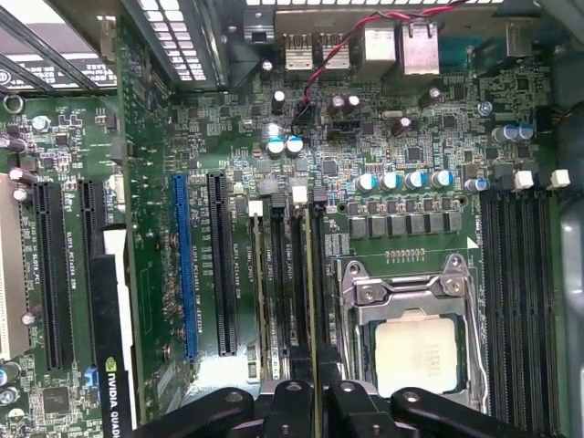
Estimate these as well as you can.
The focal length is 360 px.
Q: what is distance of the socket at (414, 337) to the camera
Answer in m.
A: That's 0.19 m.
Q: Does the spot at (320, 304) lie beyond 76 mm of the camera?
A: yes
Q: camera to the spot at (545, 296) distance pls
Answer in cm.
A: 20 cm, roughly.
